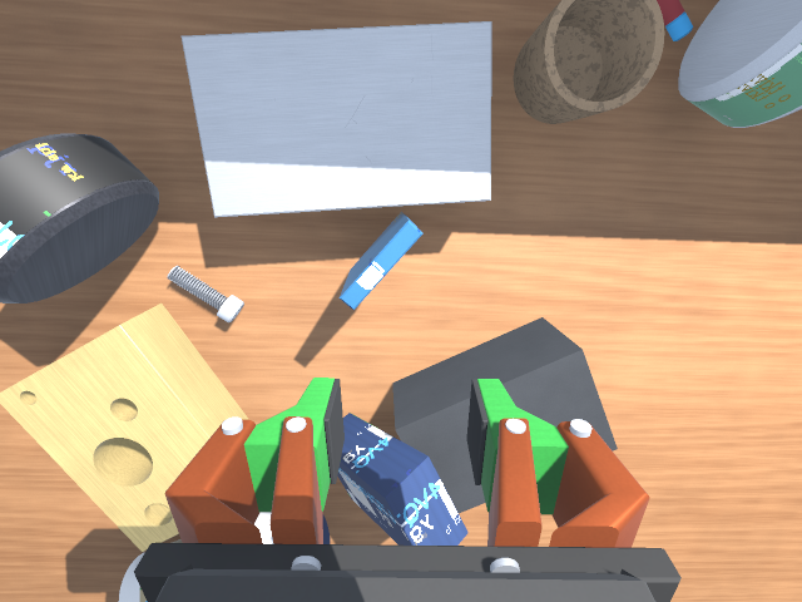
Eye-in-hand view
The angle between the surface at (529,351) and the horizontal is 90 deg.
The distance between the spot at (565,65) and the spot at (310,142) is 14.5 cm.
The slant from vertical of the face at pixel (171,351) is 0 deg.
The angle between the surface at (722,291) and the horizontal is 0 deg.
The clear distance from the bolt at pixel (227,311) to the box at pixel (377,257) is 6.8 cm.
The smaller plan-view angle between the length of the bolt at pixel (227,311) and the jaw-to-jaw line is 37 deg.
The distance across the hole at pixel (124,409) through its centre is 1.5 cm.
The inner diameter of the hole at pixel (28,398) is 0.9 cm.
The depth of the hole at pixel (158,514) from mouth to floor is 0.6 cm.
